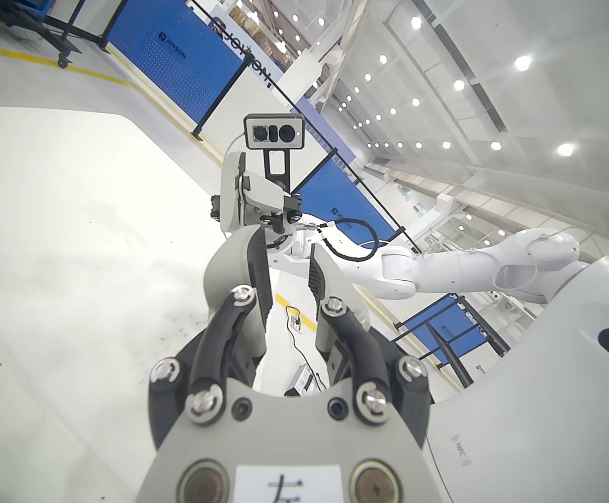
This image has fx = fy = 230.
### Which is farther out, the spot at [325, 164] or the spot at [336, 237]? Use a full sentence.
Of the spot at [325, 164] and the spot at [336, 237], the camera is farther from the spot at [325, 164].

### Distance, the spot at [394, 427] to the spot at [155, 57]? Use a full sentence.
As the crow flies, the spot at [394, 427] to the spot at [155, 57] is 3.76 meters.

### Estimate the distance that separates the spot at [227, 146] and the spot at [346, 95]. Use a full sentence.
The distance from the spot at [227, 146] to the spot at [346, 95] is 5.20 meters.

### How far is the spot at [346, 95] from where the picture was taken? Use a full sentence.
Looking through the camera, the spot at [346, 95] is about 6.36 meters away.

